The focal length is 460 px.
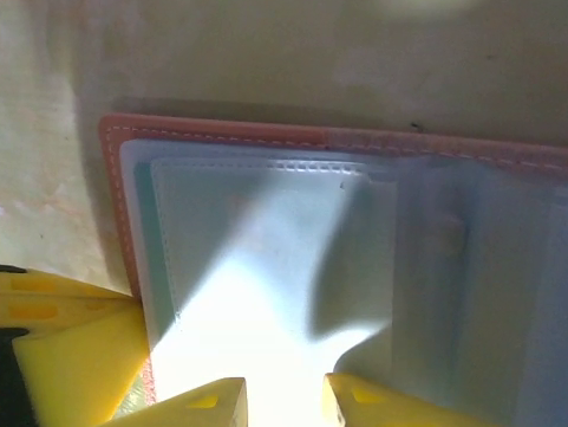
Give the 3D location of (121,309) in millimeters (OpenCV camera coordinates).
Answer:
(-40, 24, 113)

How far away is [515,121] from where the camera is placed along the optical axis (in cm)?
6.9

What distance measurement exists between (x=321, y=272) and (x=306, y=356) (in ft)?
0.07

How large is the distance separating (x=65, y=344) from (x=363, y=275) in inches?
2.46

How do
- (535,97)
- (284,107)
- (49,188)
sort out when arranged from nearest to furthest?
(535,97)
(284,107)
(49,188)

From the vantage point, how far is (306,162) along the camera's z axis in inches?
3.35

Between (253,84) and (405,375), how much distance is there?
2.52 inches

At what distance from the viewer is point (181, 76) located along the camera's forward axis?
0.10 metres

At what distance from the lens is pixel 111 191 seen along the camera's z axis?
0.12 metres

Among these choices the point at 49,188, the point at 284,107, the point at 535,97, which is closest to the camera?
the point at 535,97

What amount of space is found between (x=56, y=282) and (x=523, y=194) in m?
0.11

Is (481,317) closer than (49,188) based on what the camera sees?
Yes

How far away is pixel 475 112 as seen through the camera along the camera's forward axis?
7.1cm

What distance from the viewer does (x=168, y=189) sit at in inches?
4.03

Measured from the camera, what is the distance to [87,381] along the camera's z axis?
0.10 meters

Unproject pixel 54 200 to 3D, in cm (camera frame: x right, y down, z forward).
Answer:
(-6.8, -0.4, 13.5)

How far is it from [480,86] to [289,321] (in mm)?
58

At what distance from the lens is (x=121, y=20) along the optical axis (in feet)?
0.33

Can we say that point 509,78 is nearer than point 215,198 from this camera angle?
Yes

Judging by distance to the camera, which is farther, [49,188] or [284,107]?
[49,188]

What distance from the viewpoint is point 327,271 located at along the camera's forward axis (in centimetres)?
9.0

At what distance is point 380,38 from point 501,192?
0.03 meters

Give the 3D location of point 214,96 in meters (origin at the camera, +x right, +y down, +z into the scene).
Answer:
(-0.014, -0.024, 0.095)
